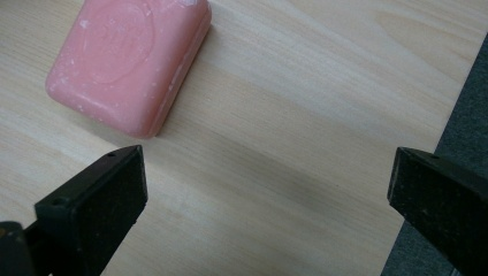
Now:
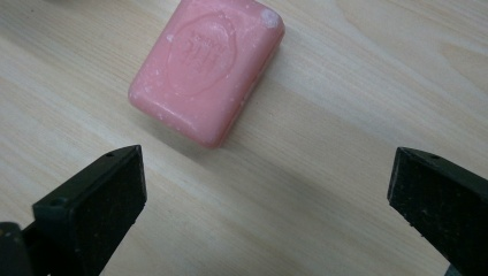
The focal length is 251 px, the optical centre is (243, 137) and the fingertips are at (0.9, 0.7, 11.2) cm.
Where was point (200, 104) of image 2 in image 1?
[121, 91]
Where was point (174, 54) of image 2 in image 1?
[89, 41]
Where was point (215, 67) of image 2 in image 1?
[133, 51]
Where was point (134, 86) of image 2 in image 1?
[49, 79]
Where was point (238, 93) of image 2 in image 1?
[161, 77]
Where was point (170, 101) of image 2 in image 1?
[89, 91]
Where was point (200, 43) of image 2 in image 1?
[116, 26]
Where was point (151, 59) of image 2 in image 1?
[65, 48]
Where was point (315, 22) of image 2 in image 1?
out of view
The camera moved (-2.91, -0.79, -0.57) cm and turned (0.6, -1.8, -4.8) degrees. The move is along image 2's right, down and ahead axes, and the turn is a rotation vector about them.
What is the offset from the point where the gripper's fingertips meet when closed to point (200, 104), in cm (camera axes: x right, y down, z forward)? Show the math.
Same point in image 1: (121, 91)
Lens distortion: small
Without the rotation = (121, 91) rotated by (-0.6, 1.8, 4.8) degrees = (135, 85)
Disparity in x = 135 − 200 = -65 px
Pixels from centre = 135 − 243 = -108 px
Depth = (focal length × move right − pixels from centre × move ahead) / disparity = (251 × (-2.91) − (-108) × (-0.57)) / (-65) = (-730.41 − 61.56) / (-65) = -791.97 / (-65) = 12.2 cm
Right of the camera = (x − centre x) × depth / focal length = (200 − 243) × 12.2 / 251 = -2.1 cm
Down from the camera = (y − centre y) × depth / focal length = (104 − 137) × 12.2 / 251 = -1.6 cm
From the fingertips = (right, down, depth) − fingertips = (-2.1, -1.6, 12.2) − (0.9, 0.7, 11.2) = (-3.0, -2.3, 1.0) cm
Between the fingers? no
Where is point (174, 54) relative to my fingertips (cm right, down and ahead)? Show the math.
Same point in image 1: (89, 41)
Lens distortion: small
Without the rotation = (89, 41) rotated by (-0.6, 1.8, 4.8) degrees = (108, 34)
Disparity in x = 108 − 174 = -66 px
Pixels from centre = 108 − 243 = -135 px
Depth = (focal length × move right − pixels from centre × move ahead) / disparity = (251 × (-2.91) − (-135) × (-0.57)) / (-66) = (-730.41 − 76.95) / (-66) = -807.36 / (-66) = 12.2 cm
Right of the camera = (x − centre x) × depth / focal length = (174 − 243) × 12.2 / 251 = -3.4 cm
Down from the camera = (y − centre y) × depth / focal length = (54 − 137) × 12.2 / 251 = -4.0 cm
From the fingertips = (right, down, depth) − fingertips = (-3.4, -4.0, 12.2) − (0.9, 0.7, 11.2) = (-4.3, -4.7, 1.0) cm
Between the fingers? no
